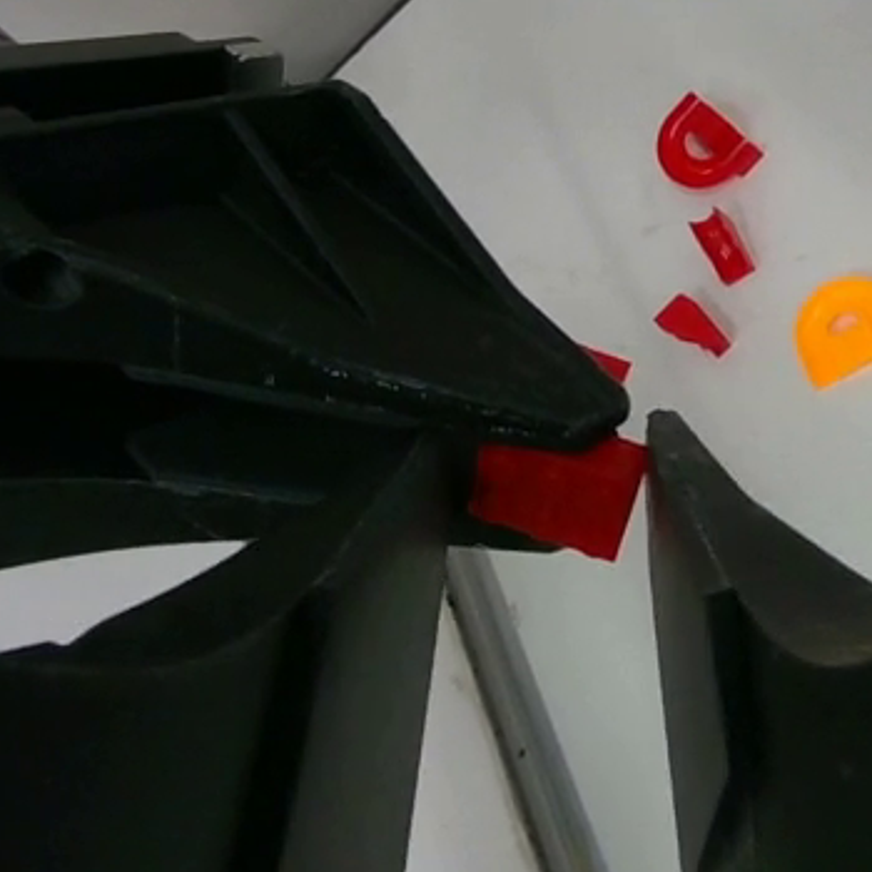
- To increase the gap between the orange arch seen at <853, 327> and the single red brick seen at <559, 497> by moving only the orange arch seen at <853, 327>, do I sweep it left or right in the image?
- right
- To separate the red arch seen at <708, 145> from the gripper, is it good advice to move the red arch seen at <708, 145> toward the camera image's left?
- no
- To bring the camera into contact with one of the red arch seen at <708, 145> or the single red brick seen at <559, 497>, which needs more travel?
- the red arch
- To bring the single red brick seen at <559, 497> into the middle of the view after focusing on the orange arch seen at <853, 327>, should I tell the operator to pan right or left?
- left
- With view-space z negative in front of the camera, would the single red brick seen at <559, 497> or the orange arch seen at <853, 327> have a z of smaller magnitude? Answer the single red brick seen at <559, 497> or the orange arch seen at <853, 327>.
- the single red brick
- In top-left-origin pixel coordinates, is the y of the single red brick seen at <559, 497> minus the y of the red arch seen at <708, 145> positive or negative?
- positive
